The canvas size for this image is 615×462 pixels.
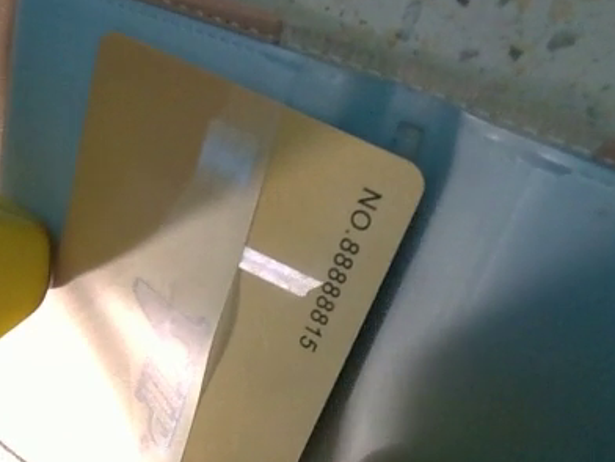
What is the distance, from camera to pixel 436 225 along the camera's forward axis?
0.081 m

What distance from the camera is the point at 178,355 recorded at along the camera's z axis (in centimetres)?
9.8

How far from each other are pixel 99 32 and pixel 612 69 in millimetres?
72

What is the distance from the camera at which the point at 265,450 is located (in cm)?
9.4

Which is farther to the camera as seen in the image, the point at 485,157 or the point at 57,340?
the point at 57,340

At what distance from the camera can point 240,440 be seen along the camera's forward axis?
0.312 feet

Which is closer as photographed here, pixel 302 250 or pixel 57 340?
pixel 302 250

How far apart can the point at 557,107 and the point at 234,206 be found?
43 mm

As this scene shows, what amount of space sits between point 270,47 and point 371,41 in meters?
0.013

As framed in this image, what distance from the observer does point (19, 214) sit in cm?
10.0

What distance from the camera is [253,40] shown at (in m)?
0.088

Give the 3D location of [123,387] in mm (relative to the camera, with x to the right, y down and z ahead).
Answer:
(-33, 28, 105)

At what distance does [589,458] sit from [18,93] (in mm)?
106

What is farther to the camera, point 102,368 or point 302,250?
point 102,368

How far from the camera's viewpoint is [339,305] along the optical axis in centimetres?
8.5

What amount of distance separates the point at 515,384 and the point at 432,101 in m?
0.038

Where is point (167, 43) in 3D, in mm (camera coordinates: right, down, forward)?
(-21, -28, 91)

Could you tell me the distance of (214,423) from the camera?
0.317 feet

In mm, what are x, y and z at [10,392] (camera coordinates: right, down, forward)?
(-63, 34, 122)

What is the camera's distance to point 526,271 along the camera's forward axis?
7.8cm
